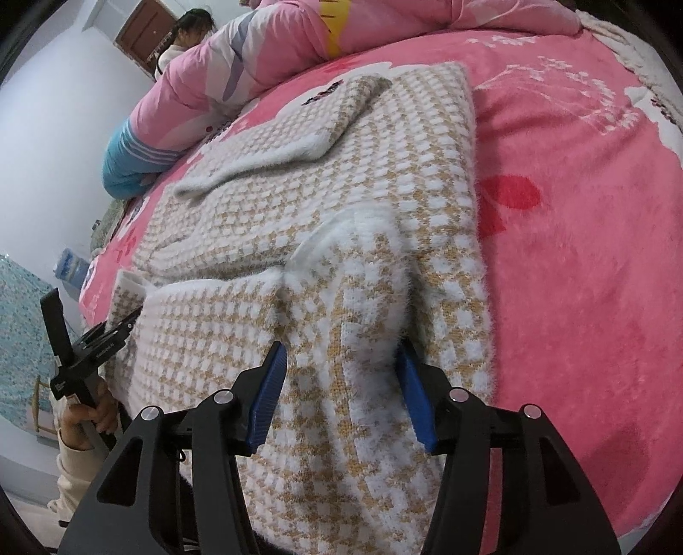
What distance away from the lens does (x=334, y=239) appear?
11.5 cm

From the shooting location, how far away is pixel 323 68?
1.302 feet

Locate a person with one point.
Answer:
(187, 33)

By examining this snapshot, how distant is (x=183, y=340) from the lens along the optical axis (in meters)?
0.162

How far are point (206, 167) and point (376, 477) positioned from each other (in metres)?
0.313

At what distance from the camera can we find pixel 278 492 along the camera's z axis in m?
0.098

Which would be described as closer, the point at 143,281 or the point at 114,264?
the point at 143,281

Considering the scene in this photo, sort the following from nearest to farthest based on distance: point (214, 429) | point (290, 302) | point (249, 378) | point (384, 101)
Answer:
1. point (214, 429)
2. point (249, 378)
3. point (290, 302)
4. point (384, 101)

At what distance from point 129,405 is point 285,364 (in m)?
0.234

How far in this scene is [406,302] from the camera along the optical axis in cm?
10.1

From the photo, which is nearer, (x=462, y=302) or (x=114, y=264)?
(x=462, y=302)

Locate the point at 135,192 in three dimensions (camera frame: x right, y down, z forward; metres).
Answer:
(-0.770, -0.345, 0.735)

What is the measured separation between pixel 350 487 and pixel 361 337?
7.1cm

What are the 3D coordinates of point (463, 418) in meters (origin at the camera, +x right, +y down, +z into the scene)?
(0.035, 0.038, 0.061)

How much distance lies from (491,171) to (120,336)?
376 millimetres

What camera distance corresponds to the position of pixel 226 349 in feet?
0.482

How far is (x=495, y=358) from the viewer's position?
0.313 feet

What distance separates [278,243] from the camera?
13.5cm
